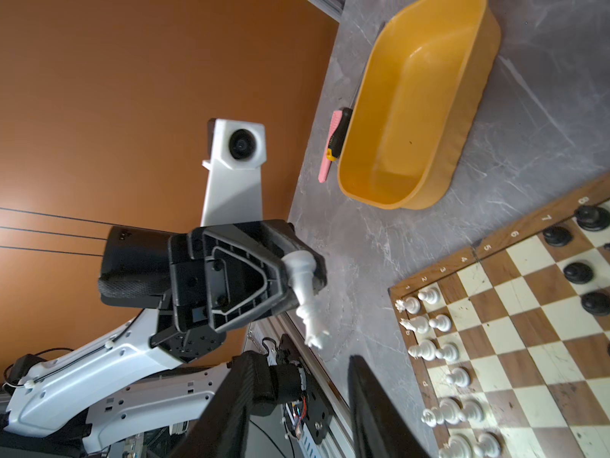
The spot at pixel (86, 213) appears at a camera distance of 54.5 centimetres.
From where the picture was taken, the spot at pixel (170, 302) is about 24.6 centimetres away.
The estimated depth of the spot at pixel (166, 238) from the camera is 24.0 centimetres.
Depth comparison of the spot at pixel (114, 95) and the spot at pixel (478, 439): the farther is the spot at pixel (114, 95).
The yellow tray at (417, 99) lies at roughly 37.6 centimetres from the camera.
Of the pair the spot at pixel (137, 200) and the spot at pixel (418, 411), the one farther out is the spot at pixel (137, 200).
